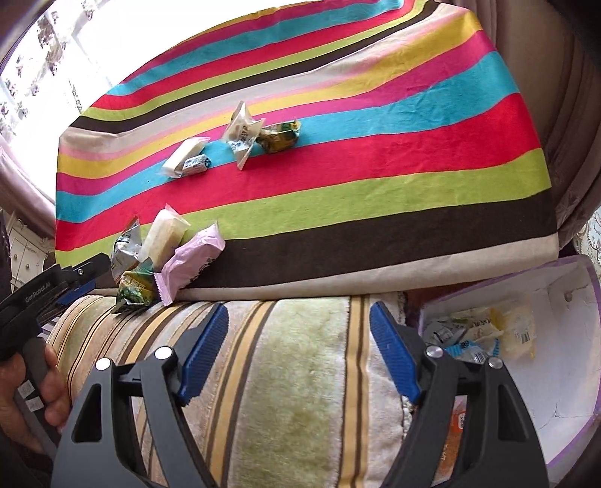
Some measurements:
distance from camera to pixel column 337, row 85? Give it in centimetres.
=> approx. 29.9cm
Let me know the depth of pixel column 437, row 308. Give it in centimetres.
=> approx. 19.1cm
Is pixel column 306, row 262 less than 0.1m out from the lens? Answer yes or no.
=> no
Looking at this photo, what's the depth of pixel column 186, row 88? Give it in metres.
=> approx. 0.402m
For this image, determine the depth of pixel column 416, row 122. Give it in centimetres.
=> approx. 22.4cm
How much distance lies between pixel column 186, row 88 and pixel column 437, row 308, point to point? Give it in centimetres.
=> approx. 62.8cm
